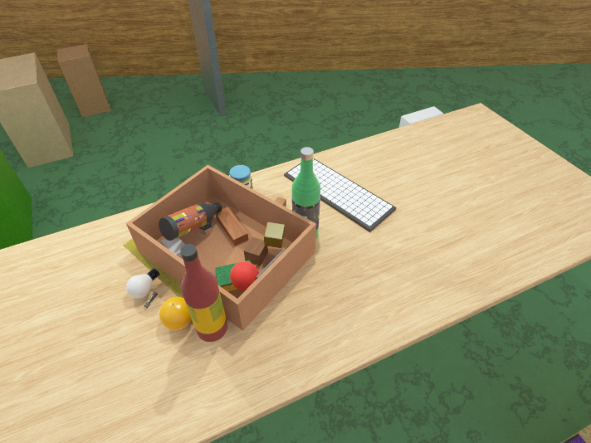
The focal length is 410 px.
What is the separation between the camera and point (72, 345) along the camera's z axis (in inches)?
37.94

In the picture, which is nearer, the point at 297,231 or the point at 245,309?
the point at 245,309

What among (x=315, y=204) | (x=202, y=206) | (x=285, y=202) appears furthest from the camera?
(x=285, y=202)

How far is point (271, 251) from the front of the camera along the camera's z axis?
1147 millimetres

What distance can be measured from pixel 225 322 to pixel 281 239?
0.820 ft

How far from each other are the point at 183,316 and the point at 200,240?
28.1 centimetres

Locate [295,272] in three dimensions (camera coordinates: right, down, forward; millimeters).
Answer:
(-1, 136, 1093)

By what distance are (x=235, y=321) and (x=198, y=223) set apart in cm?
29.6

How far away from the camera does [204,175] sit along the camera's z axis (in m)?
1.22

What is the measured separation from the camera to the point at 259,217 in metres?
1.20

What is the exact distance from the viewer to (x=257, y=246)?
109.9 cm

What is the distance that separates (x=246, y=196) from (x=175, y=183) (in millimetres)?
1695

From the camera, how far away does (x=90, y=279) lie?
1.09 m

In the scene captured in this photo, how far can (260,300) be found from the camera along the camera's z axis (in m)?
0.99

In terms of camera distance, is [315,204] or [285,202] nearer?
[315,204]

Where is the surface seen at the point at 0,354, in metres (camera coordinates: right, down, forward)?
(-0.693, 0.313, 0.948)

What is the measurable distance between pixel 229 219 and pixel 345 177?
41.1cm

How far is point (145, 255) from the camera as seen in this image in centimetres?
113.1

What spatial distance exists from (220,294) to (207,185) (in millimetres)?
451

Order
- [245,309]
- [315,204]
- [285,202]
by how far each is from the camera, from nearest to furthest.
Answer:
[245,309] → [315,204] → [285,202]

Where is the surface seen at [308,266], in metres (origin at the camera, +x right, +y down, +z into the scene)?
(0.035, 0.123, 1.119)

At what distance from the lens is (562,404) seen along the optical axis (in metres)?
1.77
